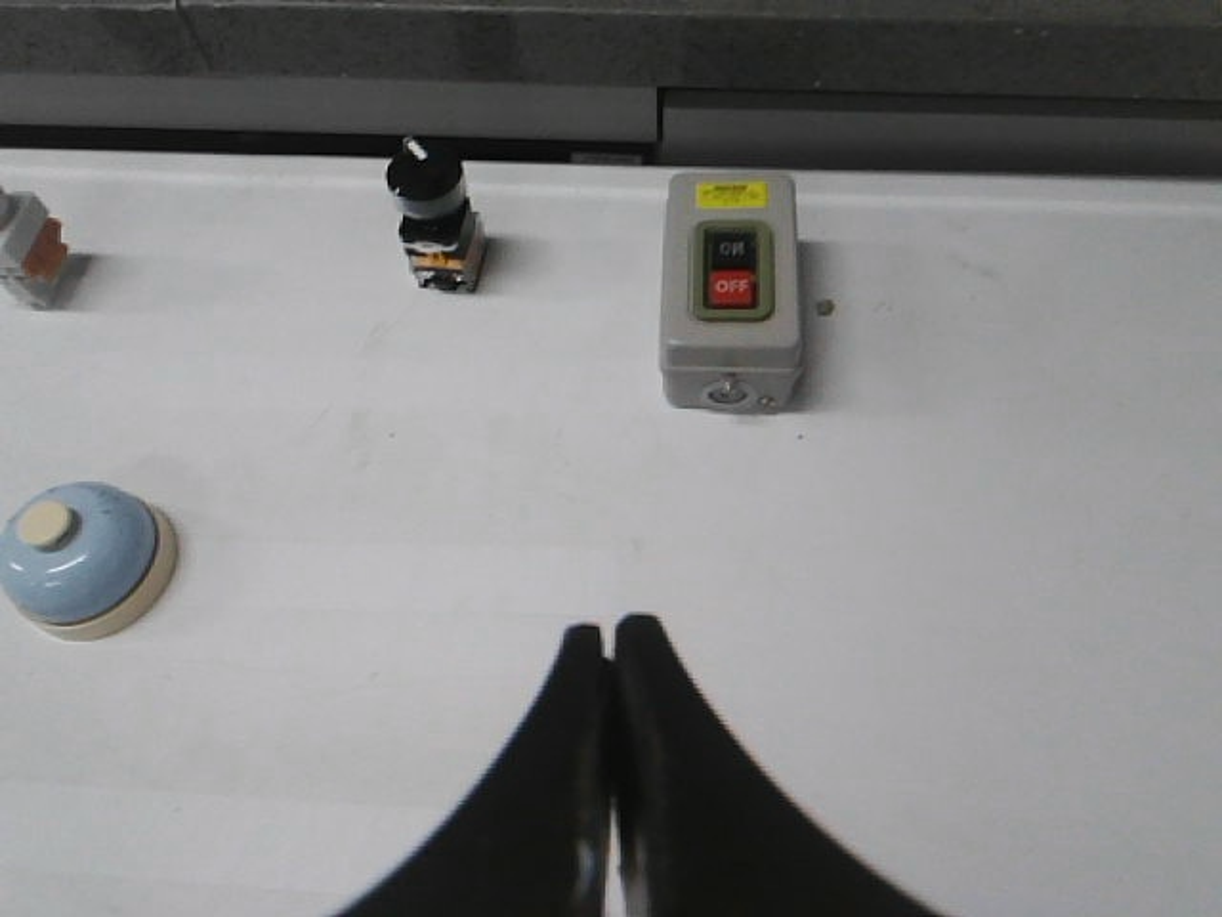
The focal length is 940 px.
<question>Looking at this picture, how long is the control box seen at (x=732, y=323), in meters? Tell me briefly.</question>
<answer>It comes to about 0.106 m.</answer>
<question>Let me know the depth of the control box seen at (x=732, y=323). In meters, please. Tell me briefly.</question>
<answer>Somewhere near 0.383 m.</answer>
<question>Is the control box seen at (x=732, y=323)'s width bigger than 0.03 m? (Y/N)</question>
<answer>Y</answer>
